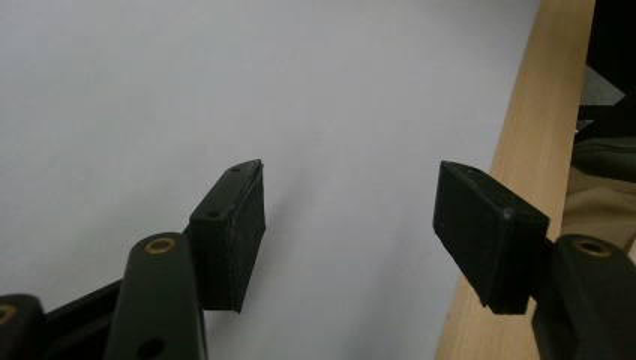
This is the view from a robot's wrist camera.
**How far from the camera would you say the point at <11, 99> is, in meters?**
0.136

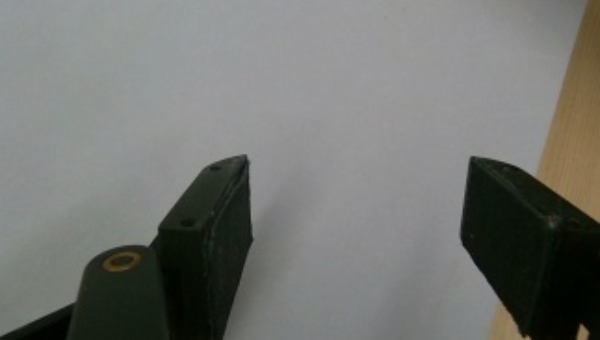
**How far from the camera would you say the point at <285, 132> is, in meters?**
0.165

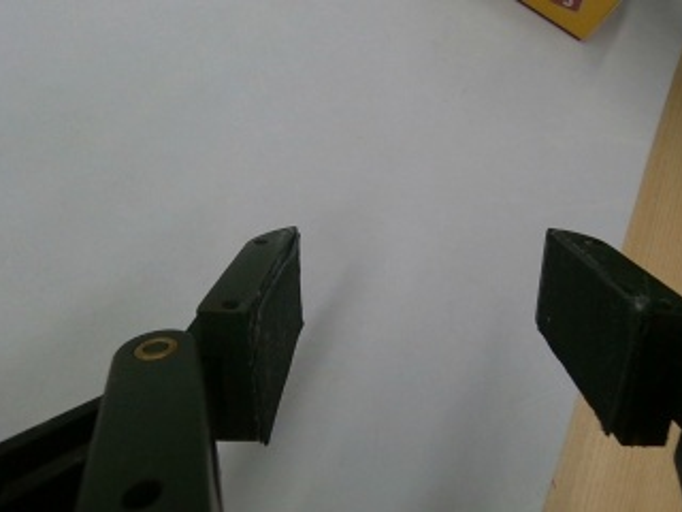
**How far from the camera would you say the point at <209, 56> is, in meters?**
0.186

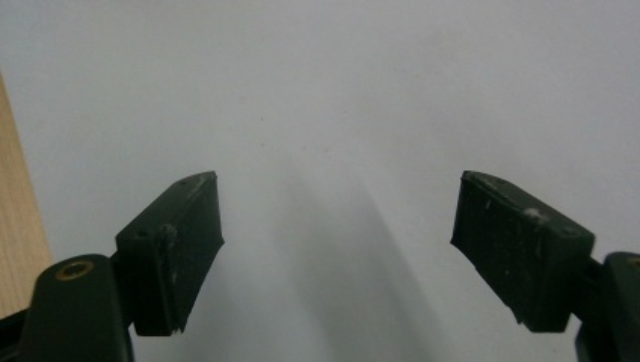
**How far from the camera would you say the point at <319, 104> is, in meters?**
0.159

